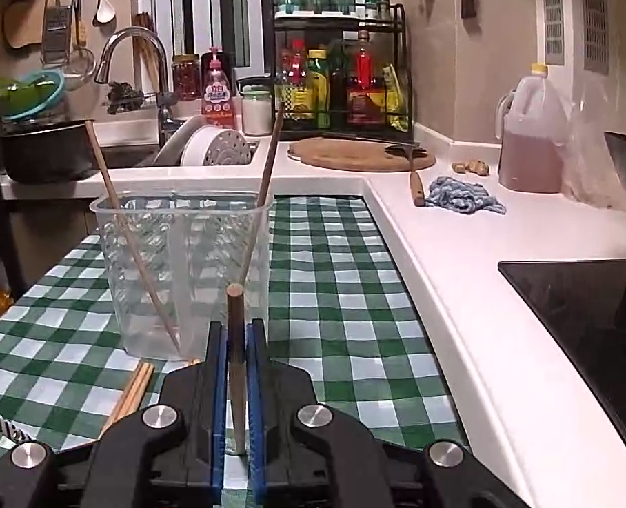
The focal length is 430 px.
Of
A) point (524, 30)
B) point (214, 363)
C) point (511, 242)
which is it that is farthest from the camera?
point (524, 30)

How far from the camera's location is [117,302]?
358 mm

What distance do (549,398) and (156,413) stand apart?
28.5 centimetres

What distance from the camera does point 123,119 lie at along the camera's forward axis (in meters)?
1.133

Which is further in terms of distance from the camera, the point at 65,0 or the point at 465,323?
the point at 65,0

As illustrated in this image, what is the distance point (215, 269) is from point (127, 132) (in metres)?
1.117

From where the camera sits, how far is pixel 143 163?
102.0 centimetres

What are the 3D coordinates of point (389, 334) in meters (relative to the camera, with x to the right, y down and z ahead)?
(0.081, 0.083, 0.431)

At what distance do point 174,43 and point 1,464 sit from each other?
5.046 ft

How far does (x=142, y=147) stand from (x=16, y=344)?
0.977 meters

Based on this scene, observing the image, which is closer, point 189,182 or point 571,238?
point 571,238

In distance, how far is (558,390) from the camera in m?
0.267

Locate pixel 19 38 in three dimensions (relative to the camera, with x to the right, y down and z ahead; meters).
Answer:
(-1.007, -0.768, 1.086)

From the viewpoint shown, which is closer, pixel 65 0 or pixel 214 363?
pixel 214 363

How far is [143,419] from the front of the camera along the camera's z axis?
0.075 metres

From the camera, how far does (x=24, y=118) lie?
1.019 metres

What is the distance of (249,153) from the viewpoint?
3.362 ft

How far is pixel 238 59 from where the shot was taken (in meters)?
1.317

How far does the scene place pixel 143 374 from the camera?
0.345 m

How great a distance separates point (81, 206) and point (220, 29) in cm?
84.0

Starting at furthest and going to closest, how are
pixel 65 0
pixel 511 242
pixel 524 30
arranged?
pixel 65 0 > pixel 524 30 > pixel 511 242

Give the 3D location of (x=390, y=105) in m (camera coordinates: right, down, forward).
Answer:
(0.233, -0.418, 1.148)

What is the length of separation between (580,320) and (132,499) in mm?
405
